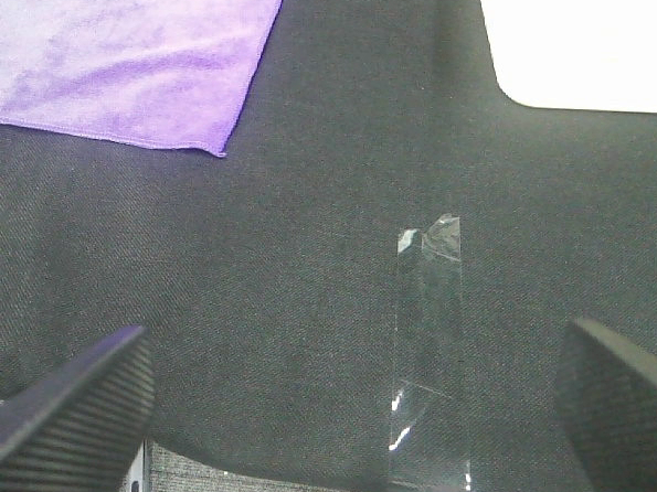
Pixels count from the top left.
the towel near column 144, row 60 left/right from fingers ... 16.9 cm left
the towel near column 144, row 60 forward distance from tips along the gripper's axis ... 39.0 cm
